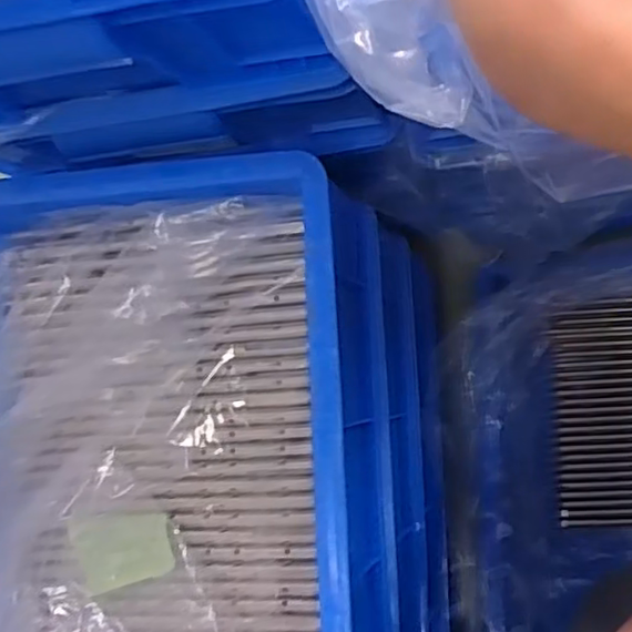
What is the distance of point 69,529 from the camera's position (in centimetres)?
43.6

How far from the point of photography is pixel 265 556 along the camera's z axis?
0.400 metres

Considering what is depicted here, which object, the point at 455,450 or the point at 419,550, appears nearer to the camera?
the point at 419,550

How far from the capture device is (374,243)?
1.569ft

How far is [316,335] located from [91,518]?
17.8 cm

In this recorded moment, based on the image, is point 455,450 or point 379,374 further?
point 455,450

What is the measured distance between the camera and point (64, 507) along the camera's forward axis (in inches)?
17.15

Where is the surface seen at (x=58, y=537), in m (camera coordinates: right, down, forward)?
(-0.145, 0.130, 0.438)

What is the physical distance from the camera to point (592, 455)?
69.7cm

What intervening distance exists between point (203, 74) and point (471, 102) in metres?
0.205

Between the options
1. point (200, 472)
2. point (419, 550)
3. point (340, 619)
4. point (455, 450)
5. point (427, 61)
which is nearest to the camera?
point (427, 61)

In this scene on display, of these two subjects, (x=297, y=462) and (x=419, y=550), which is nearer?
(x=297, y=462)

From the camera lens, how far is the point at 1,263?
47.2 cm

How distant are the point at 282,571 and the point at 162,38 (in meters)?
0.297

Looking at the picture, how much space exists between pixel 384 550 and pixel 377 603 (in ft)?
0.109

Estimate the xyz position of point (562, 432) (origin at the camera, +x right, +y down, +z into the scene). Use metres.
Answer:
(0.270, 0.128, 0.706)

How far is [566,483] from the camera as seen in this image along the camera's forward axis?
702 millimetres

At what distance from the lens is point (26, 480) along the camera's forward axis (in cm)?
45.3

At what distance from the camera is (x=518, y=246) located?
0.553 meters

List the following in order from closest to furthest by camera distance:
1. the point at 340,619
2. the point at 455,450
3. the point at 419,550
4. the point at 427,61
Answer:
the point at 427,61 < the point at 340,619 < the point at 419,550 < the point at 455,450

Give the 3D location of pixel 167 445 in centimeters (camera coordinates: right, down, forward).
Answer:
(-8.3, 7.7, 42.8)

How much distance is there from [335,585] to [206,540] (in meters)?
0.086

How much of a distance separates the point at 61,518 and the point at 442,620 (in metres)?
0.362
